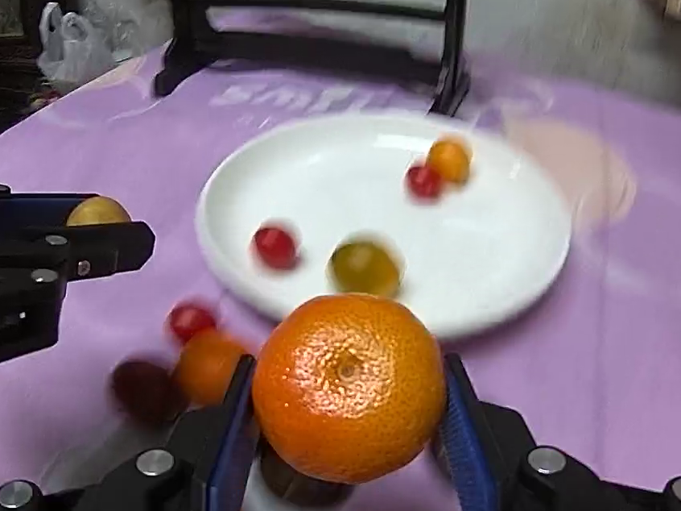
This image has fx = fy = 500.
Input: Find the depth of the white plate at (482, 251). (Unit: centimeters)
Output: 33.7 centimeters
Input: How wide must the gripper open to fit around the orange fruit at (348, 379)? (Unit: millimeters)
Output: 41 millimeters
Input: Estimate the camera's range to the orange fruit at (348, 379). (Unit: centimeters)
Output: 9.6 centimeters
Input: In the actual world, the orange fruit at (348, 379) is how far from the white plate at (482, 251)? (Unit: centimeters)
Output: 25.8 centimeters
